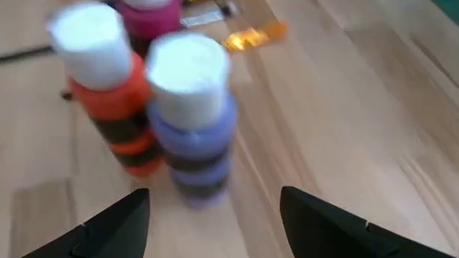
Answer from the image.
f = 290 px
If the purple bottle at 192,134 and the red bottle at 112,89 were both pushed rightward across the camera's view, which of the purple bottle at 192,134 or the red bottle at 112,89 would be in the lead?
Answer:
The purple bottle
If the purple bottle at 192,134 is dragged toward the red bottle at 112,89, which side of the purple bottle at 192,134 trails, left or right?
Answer:
Right
Sweeping your gaze down the frame from its upper edge, which would you notice first, the purple bottle at 192,134 or the red bottle at 112,89?
Answer:
The red bottle
